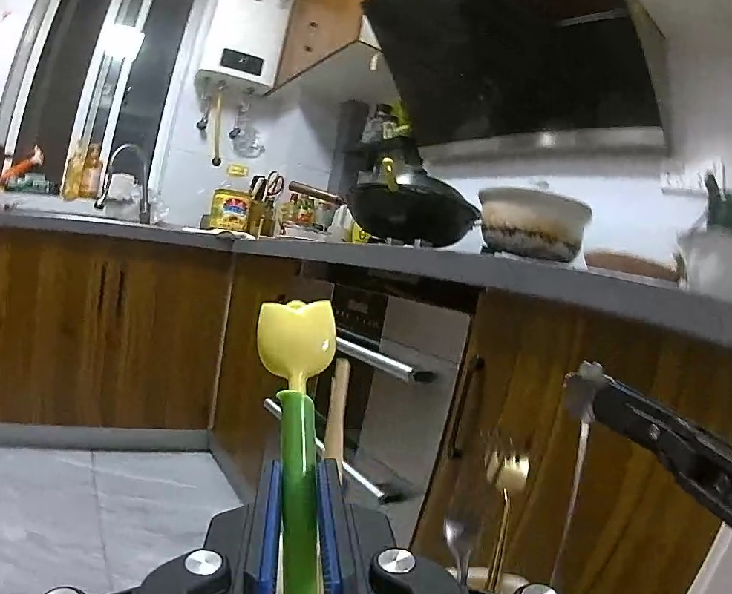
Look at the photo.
Between the tulip spoon near (299, 339) and the silver fork near (459, 535), the lens is nearest to the tulip spoon.
For the spot at (21, 268) versus the gold fork near (507, 472), closer to the camera is the gold fork near (507, 472).
Measured from the camera, the spot at (230, 502) is 49.0 inches away.
The direct distance between the tulip spoon near (299, 339) and the spot at (344, 104) works out to 80.6 inches.
Subtracting the depth of the spot at (634, 220) from that of the spot at (240, 496) gives 11.4 inches.
From the camera's viewpoint, the closer of the spot at (270, 5) and the spot at (480, 12) is the spot at (480, 12).
